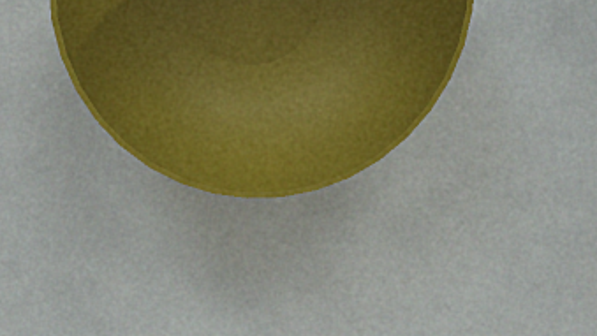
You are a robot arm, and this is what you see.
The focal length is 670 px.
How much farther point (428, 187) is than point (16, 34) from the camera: 0.06 meters.
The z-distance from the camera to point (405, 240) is 0.42 meters.
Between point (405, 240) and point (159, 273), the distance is 0.15 meters.
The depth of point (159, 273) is 0.40 meters.
